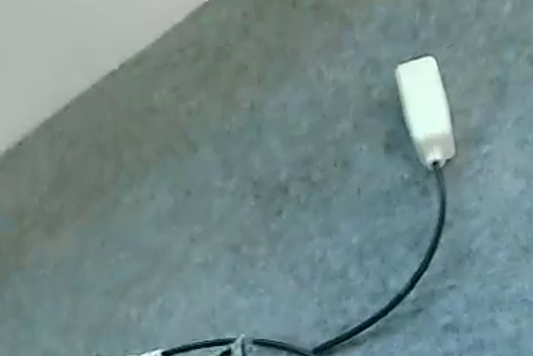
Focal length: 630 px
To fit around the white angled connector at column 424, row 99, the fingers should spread 2.1 cm.
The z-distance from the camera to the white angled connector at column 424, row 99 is 31.9 cm.
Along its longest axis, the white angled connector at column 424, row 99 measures 5.9 cm.
